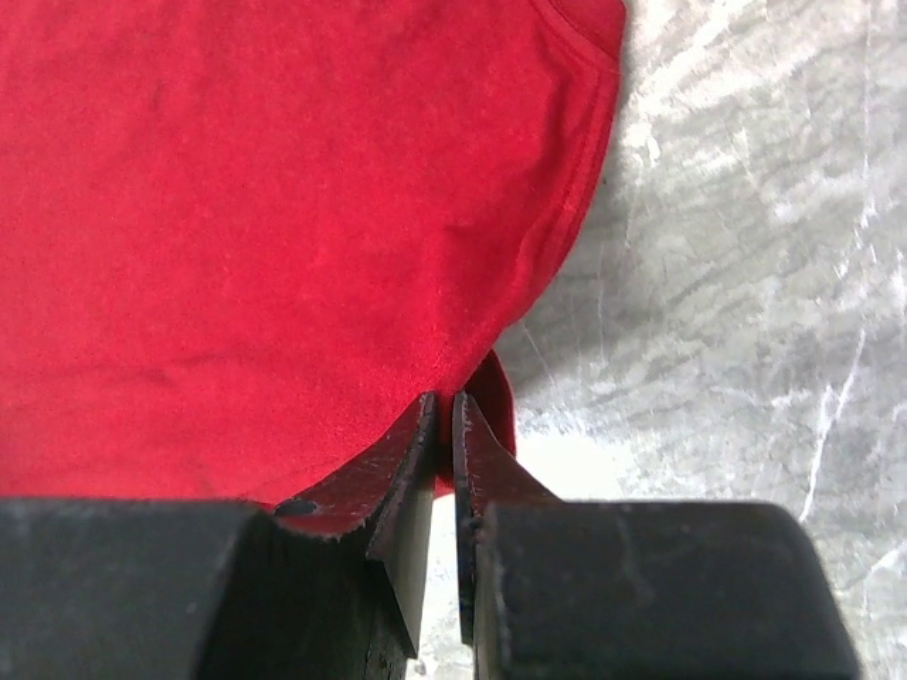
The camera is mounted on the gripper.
How far past the fingertips, in the pointing direction, is the red cloth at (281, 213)? Answer in a sentence.
The red cloth is 5.4 inches ahead.
Estimate the left/right move needed to align the gripper with the red cloth. Tell me briefly.
Probably 3.4 inches left.
